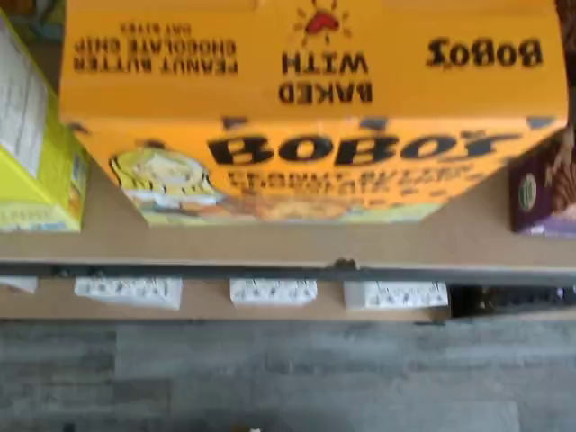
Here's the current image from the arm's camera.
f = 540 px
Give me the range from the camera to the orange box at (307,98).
6.4 inches.
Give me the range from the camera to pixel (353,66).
6.4 inches.
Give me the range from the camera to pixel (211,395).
38.0 inches.
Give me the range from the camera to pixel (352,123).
6.5 inches.
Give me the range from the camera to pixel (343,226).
12.2 inches.
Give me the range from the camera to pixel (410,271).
12.9 inches.
